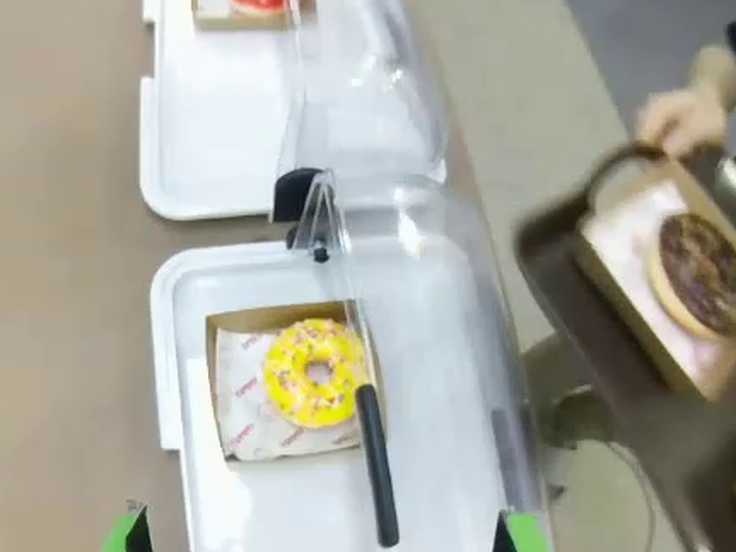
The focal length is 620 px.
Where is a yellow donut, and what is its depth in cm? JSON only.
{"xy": [315, 364], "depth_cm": 53.6}
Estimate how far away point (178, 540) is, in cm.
50.5
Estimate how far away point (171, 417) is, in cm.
51.1
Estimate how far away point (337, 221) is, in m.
0.540
